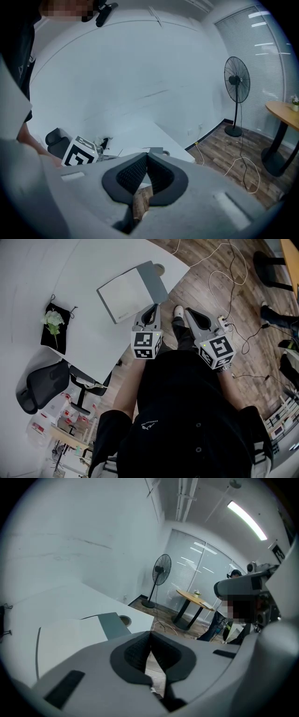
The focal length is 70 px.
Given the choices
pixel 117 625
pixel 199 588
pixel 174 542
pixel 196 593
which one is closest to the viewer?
pixel 117 625

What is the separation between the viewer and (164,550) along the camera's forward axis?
1.86 metres

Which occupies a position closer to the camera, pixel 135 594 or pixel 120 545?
pixel 120 545

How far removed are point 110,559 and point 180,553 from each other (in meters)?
1.97

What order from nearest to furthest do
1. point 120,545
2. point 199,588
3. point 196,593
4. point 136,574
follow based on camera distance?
point 120,545
point 136,574
point 196,593
point 199,588

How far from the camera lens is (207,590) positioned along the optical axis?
1910mm

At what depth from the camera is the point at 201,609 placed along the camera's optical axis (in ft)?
4.70

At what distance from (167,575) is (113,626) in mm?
1753

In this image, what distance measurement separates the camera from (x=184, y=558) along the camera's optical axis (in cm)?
181.2

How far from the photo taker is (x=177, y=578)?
6.700 ft

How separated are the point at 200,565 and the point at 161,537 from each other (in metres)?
1.43

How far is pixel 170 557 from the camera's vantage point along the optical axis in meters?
1.89

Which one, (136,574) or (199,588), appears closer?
(136,574)

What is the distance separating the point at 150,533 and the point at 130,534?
0.74 m

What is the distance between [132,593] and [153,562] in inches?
45.83

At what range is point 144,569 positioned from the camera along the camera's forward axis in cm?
178.4

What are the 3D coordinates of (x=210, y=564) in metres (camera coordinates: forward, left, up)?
(1.664, -1.851, 1.003)

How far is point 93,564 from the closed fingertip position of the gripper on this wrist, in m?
0.68

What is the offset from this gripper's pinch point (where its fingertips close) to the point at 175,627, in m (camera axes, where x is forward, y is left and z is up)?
(1.465, -0.600, -0.673)

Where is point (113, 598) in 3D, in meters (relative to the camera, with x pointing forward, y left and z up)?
(0.952, 0.524, -0.016)

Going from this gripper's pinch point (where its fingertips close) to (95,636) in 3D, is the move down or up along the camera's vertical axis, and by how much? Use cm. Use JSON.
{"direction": "down", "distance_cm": 6.8}

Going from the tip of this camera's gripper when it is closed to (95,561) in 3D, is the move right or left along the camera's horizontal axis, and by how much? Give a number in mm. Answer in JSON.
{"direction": "left", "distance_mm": 468}

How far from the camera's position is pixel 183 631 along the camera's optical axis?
1495 mm

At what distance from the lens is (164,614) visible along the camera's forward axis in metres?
1.95

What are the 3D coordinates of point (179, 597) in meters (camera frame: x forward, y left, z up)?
(2.211, -0.947, -0.005)

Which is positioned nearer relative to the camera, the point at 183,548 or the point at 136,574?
the point at 136,574

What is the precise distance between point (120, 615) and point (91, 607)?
0.457ft
